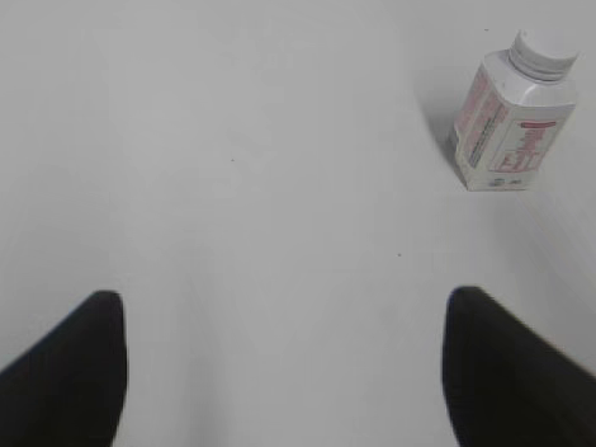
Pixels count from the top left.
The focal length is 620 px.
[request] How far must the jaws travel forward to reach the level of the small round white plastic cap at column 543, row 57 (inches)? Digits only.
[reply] 8.7
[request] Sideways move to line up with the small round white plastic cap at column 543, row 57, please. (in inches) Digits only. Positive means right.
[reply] 5.3
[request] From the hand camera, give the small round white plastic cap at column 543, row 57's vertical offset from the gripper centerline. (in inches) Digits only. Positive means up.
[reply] 0.2
